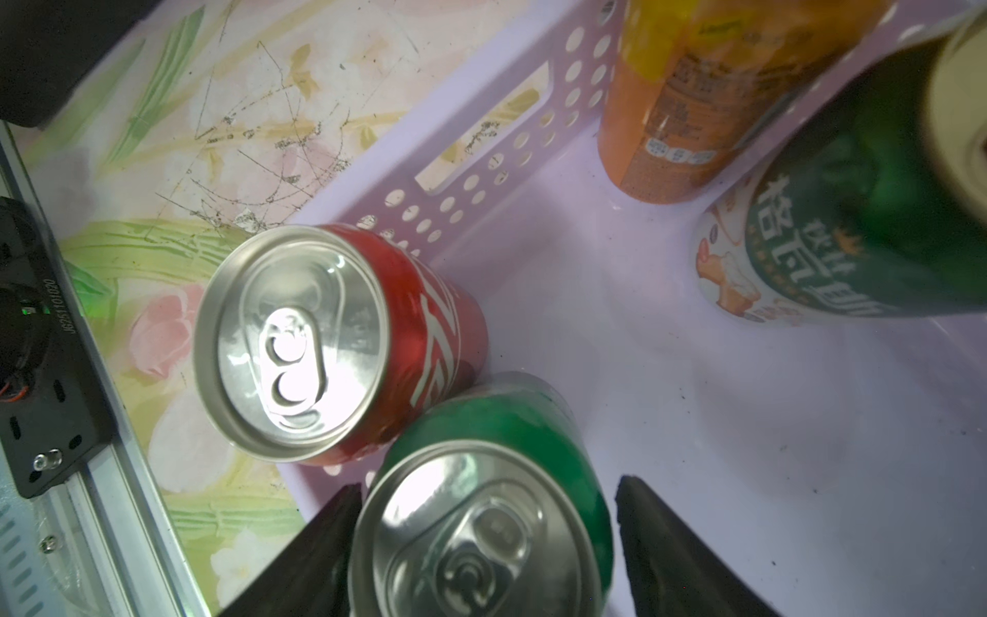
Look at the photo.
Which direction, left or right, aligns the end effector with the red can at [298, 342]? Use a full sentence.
Horizontally, the red can at [298, 342] is offset from the gripper to the left.
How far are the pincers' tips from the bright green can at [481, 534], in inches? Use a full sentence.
Right now, the bright green can at [481, 534] is 0.8 inches from the gripper tips.
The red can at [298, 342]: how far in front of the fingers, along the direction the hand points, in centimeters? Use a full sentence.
Measured along the approach axis, the fingertips are short of the red can at [298, 342] by 1.1 centimeters.
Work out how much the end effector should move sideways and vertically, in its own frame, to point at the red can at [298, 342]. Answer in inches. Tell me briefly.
It's 1.9 inches left and 1.6 inches up.
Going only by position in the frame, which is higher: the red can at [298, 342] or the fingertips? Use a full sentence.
The red can at [298, 342] is higher in the frame.
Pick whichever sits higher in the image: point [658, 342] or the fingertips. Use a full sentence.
In the image, point [658, 342] appears higher than the fingertips.
